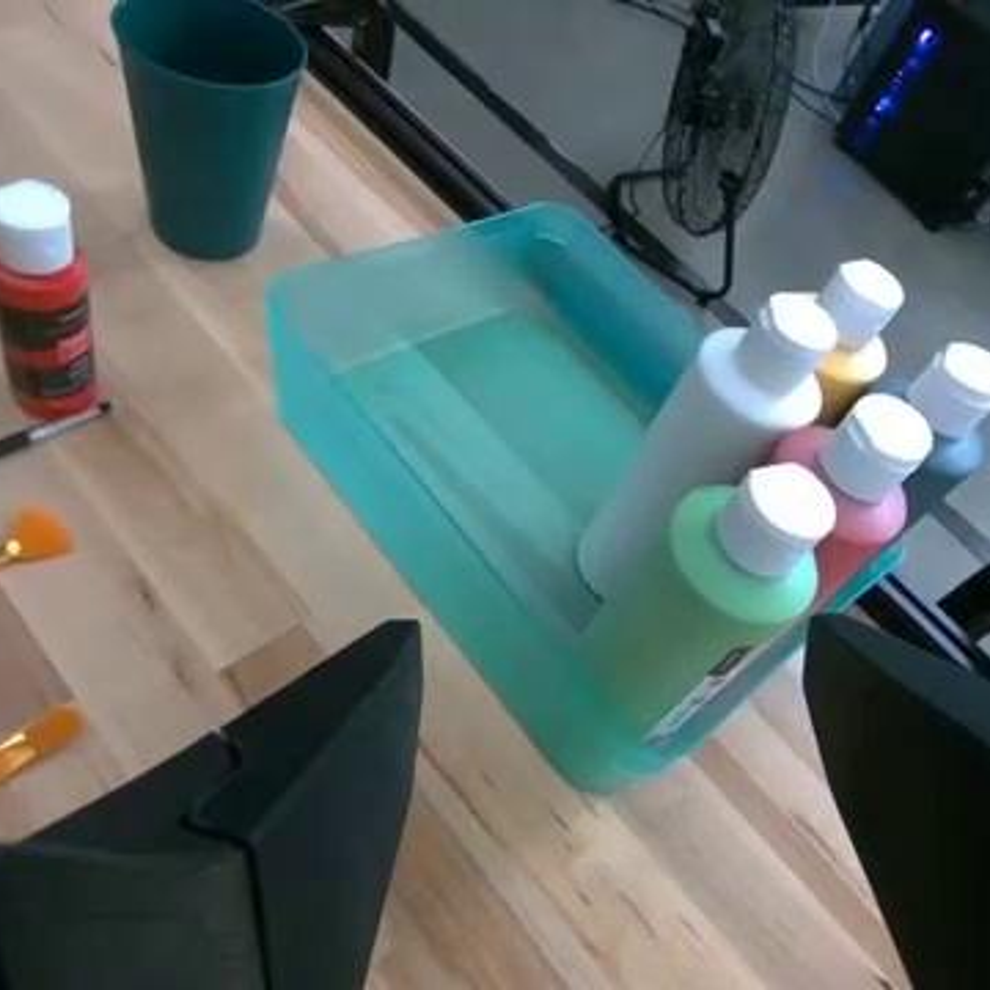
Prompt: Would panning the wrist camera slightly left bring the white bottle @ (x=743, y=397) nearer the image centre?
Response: No

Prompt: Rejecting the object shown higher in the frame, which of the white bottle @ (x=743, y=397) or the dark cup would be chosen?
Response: The white bottle

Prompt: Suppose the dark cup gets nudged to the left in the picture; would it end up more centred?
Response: No

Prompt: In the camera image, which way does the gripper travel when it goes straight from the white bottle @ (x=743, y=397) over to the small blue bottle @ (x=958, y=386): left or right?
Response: Right

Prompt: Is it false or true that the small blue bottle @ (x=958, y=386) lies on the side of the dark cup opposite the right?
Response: False

